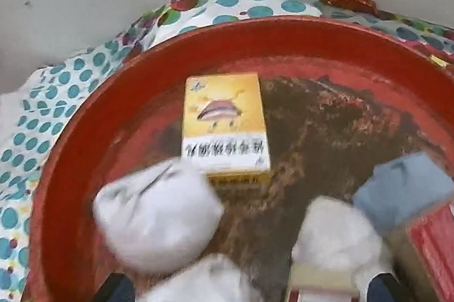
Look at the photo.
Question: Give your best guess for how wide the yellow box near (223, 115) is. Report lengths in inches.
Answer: 2.0

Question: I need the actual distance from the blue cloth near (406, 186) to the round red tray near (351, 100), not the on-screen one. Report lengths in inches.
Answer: 4.5

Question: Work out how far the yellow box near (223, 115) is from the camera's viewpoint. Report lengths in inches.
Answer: 8.1

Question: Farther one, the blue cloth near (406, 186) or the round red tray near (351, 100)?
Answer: round red tray

